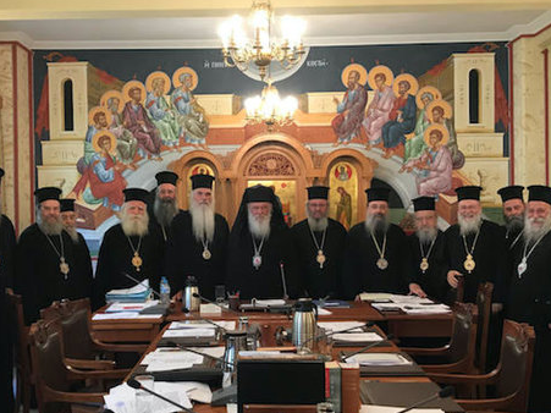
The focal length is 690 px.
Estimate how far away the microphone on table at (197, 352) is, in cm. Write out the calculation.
Endpoints: (174, 347), (226, 352)
Real size: about 25.2 cm
Size in pixels = sqrt((226 - 174)^2 + (352 - 347)^2) = 52 px
Distance from the camera = focal length * real size / size in pixels = 690 * 25.2 / 52 = 334.4 cm
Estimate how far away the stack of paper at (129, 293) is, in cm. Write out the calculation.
Endpoints: (106, 302), (151, 288)
Real size: about 36.5 cm
Size in pixels = sqrt((151 - 106)^2 + (302 - 288)^2) = 47 px
Distance from the camera = focal length * real size / size in pixels = 690 * 36.5 / 47 = 535.9 cm
